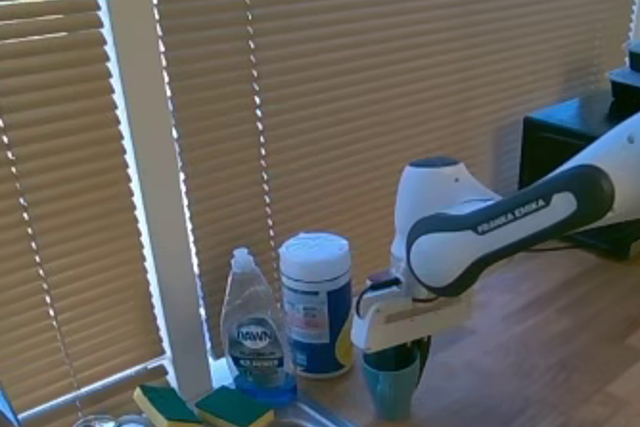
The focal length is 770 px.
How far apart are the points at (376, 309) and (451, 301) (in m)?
0.138
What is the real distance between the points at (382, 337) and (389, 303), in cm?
5.1
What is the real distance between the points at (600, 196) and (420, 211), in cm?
25.9
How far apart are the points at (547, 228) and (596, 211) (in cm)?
5.4
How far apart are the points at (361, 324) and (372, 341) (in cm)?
2.9
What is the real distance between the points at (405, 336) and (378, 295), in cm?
8.0
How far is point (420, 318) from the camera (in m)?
1.069
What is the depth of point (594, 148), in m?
0.795
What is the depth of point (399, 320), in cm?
104.5
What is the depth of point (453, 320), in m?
1.114
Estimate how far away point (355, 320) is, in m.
1.032
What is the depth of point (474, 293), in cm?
110.7
